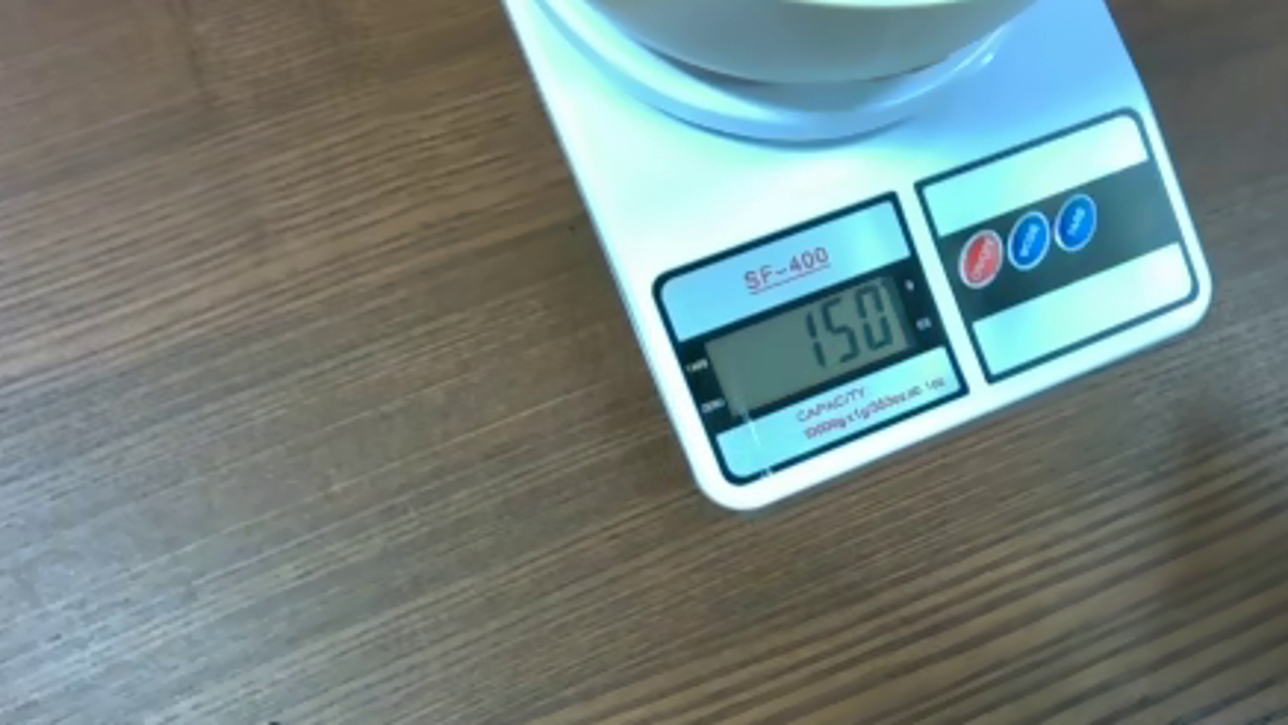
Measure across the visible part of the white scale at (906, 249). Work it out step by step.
True size ≈ 14.9 cm
Edge pixels: (596, 226), (1111, 22)
Size in the image = √((1111 − 596)² + (226 − 22)²) = 554 px
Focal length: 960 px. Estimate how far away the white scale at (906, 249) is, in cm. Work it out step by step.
Depth = focal length × true size ÷ size in the image = 960 × 14.9 ÷ 554 = 25.8 cm
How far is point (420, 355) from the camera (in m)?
0.245
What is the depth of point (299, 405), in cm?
24.0
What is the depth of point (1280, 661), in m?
0.268
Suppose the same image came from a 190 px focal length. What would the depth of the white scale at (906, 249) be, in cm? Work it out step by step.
Depth = focal length × true size ÷ size in the image = 190 × 14.9 ÷ 554 = 5.1 cm
